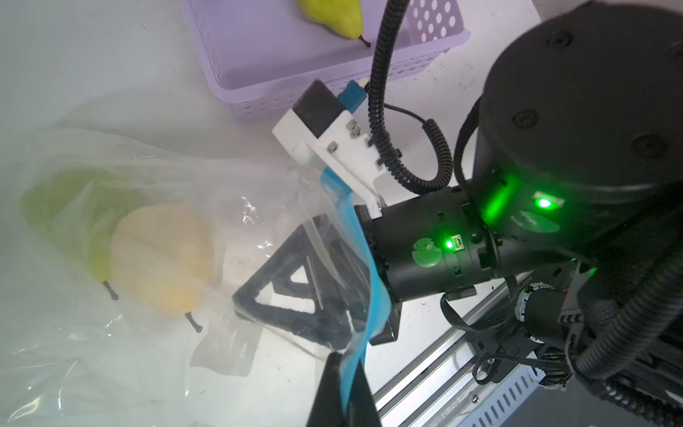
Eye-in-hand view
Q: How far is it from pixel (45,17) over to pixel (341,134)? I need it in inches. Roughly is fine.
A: around 13 in
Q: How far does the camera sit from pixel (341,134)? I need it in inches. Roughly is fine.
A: around 7 in
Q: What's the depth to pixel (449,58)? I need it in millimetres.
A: around 356 mm
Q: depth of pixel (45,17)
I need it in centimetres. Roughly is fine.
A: around 27 cm
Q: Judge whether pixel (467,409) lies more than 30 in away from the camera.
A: no
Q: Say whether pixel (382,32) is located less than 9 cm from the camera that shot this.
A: no
